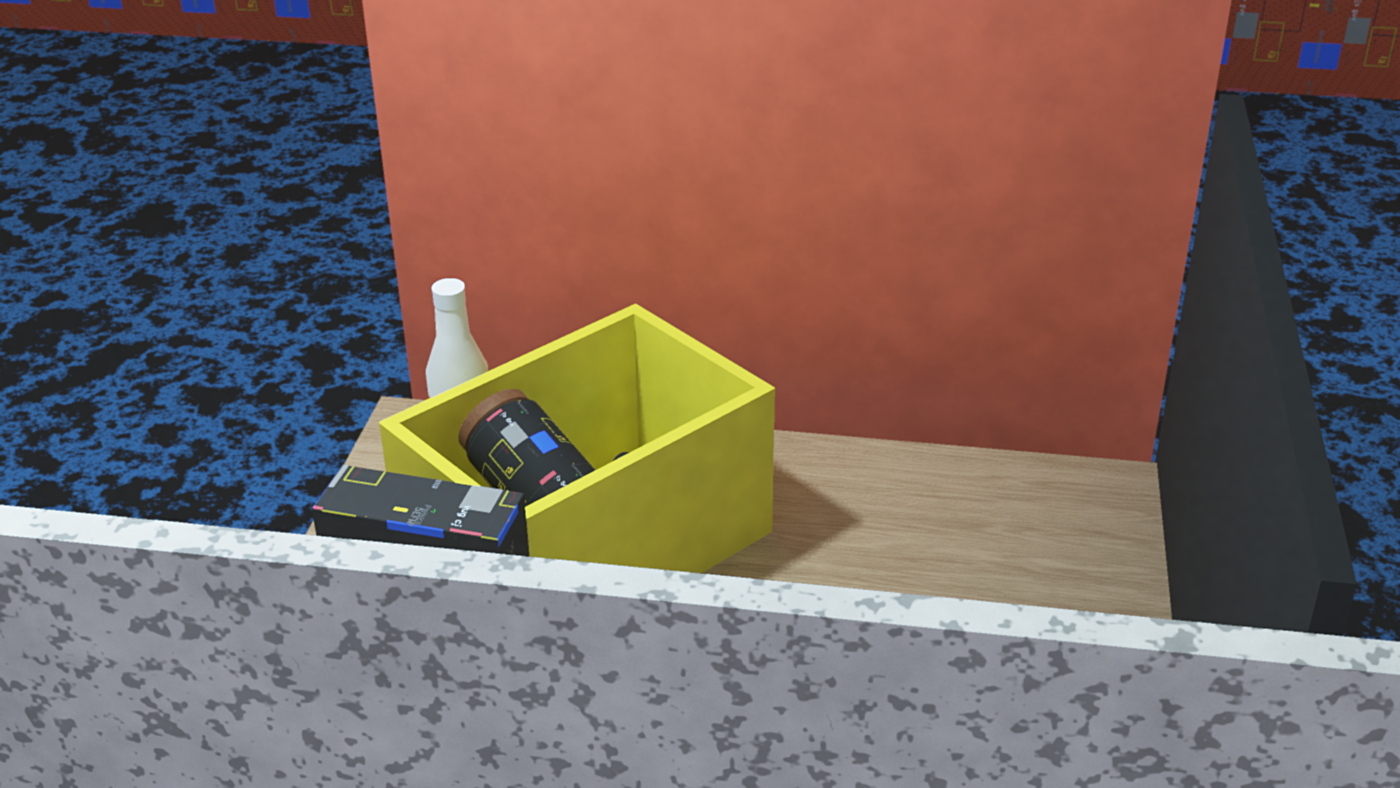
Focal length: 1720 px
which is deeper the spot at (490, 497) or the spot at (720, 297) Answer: the spot at (720, 297)
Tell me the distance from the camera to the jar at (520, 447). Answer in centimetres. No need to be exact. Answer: 151 cm
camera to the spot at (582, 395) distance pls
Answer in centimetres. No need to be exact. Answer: 169 cm
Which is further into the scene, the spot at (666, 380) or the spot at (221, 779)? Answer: the spot at (666, 380)
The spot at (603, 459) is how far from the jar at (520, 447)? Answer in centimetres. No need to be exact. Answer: 25 cm
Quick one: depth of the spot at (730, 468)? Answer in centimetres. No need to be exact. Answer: 159 cm
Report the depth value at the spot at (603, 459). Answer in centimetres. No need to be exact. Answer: 176 cm
